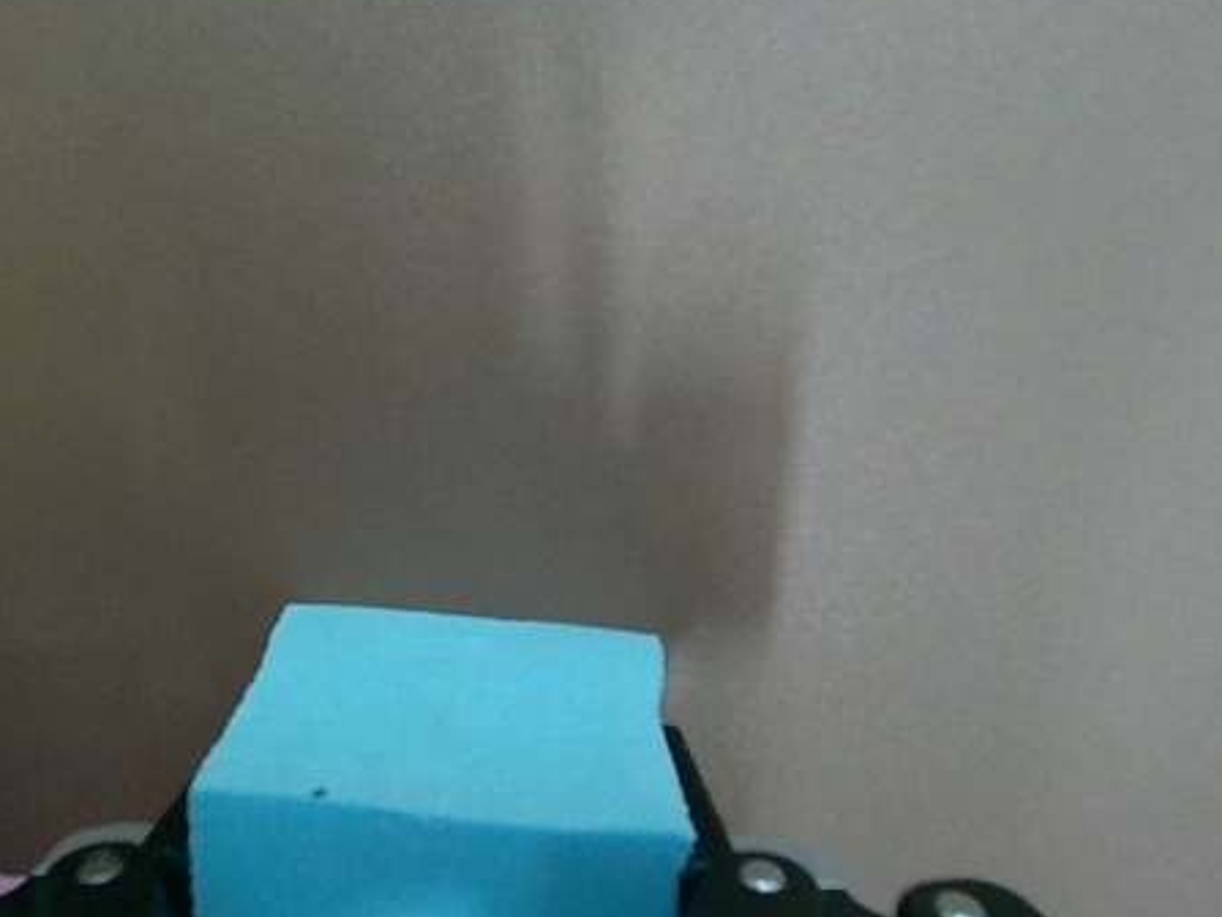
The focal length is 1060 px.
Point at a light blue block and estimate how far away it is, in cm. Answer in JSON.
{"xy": [440, 828], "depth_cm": 11.7}
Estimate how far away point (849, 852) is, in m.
0.177
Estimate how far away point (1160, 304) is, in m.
0.156
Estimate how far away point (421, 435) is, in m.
0.163
